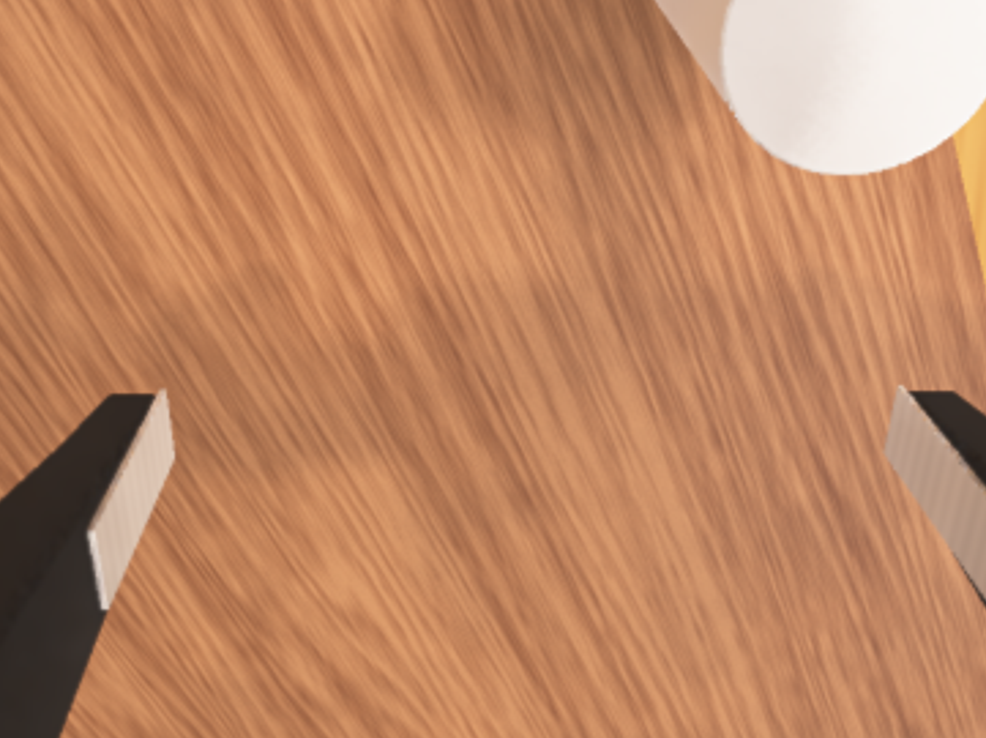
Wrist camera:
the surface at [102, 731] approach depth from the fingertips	3.0 in.
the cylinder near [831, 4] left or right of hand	Right.
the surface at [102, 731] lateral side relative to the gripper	Left.
